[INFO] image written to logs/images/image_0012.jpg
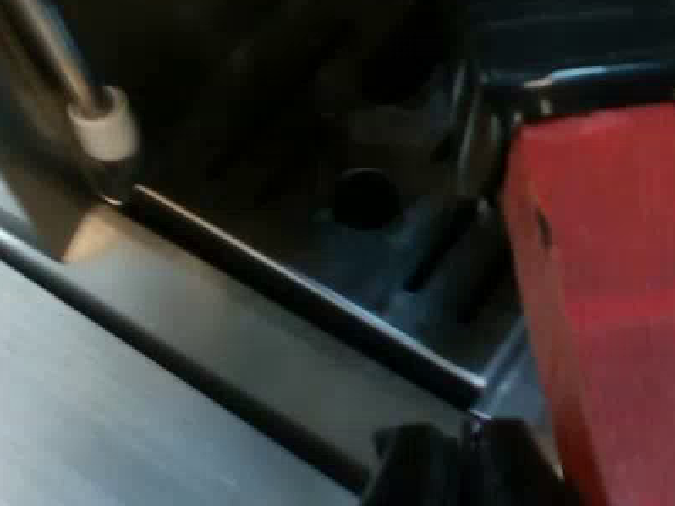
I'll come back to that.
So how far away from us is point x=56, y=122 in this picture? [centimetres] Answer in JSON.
{"estimate_cm": 25.0}
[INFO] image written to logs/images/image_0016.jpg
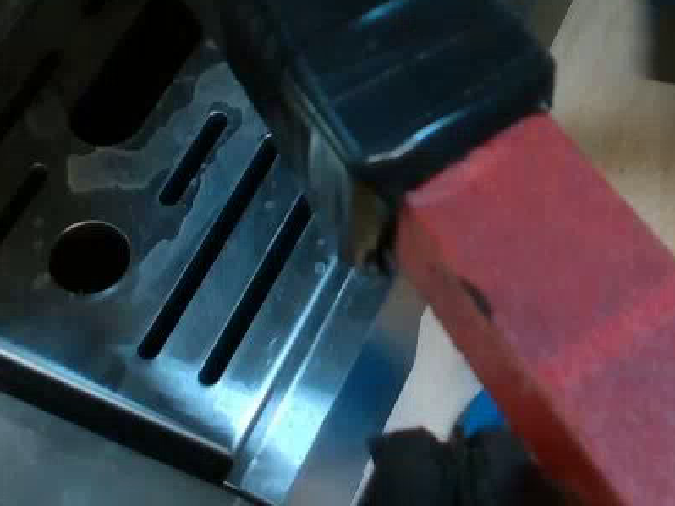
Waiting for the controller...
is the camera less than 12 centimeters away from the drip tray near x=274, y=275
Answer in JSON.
{"estimate": false}
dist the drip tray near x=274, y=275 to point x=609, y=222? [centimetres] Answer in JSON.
{"estimate_cm": 13.9}
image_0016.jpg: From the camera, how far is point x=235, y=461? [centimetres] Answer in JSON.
{"estimate_cm": 23.0}
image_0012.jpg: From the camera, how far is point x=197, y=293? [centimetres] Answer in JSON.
{"estimate_cm": 26.5}
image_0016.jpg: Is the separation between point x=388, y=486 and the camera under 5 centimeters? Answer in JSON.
{"estimate": false}
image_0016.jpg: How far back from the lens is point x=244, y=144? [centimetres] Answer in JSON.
{"estimate_cm": 26.5}
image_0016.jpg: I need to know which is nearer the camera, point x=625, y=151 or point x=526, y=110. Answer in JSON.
{"estimate": "point x=526, y=110"}
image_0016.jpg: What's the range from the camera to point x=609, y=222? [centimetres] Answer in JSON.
{"estimate_cm": 12.0}
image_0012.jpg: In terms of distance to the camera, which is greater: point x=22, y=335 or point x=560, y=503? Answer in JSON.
{"estimate": "point x=22, y=335"}
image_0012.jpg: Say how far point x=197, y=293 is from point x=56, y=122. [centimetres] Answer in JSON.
{"estimate_cm": 5.3}
